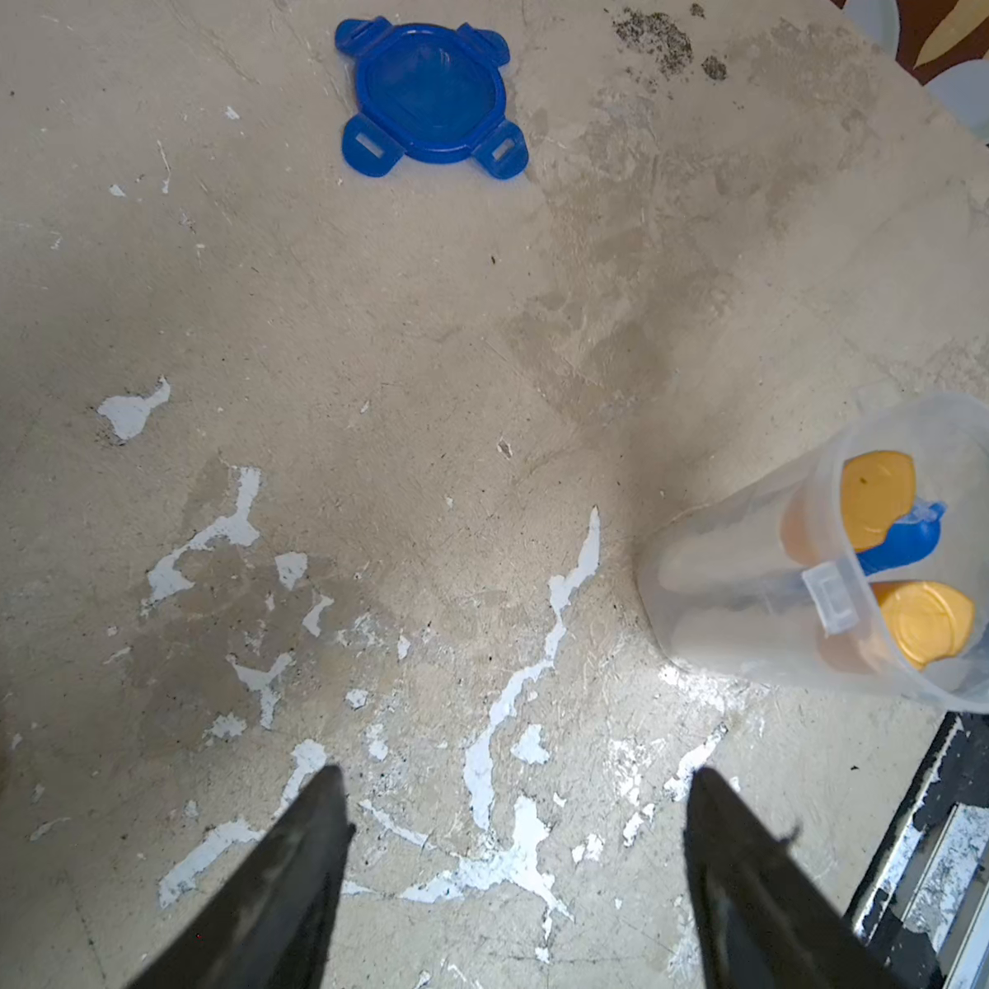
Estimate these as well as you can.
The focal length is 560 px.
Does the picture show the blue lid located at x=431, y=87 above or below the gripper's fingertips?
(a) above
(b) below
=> a
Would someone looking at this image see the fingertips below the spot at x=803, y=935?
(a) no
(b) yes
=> a
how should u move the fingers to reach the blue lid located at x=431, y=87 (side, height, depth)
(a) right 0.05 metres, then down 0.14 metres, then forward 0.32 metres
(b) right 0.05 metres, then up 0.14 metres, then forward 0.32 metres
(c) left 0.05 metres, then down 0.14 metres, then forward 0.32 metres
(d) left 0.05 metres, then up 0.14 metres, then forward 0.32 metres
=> d
